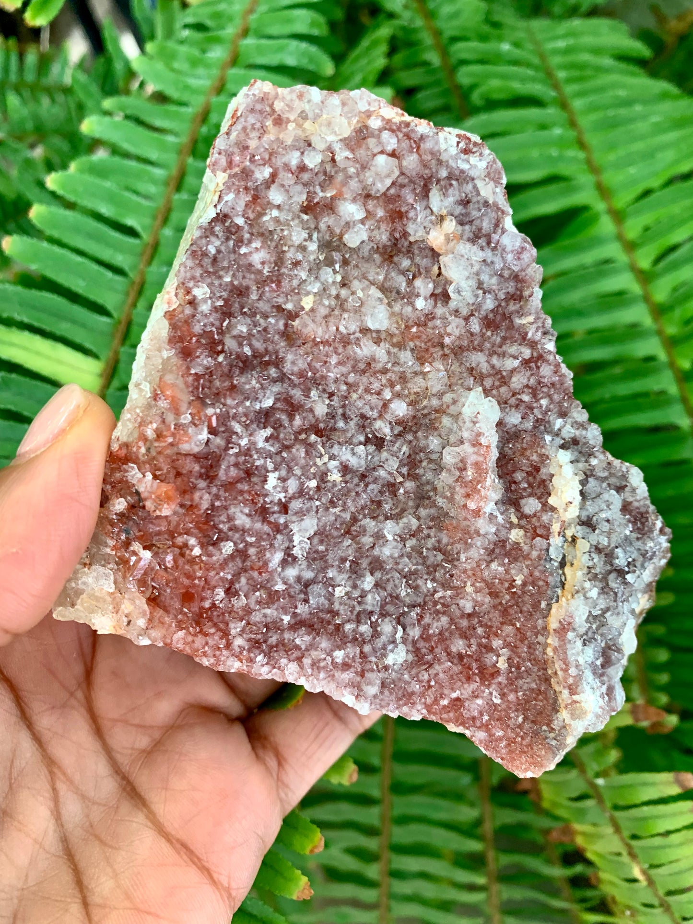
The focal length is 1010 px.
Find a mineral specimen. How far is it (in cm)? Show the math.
Location: (370, 442)
Edges: (238, 99), (515, 770)
Span in pixels = √((515 − 238)² + (770 − 99)²) = 726 px
Real span ≈ 11.0 cm
Depth = focal length × real span ÷ span in pixels = 1010 × 11.0 ÷ 726 = 15.3 cm
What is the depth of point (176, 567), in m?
0.150
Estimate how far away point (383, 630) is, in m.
0.156
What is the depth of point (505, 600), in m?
0.159
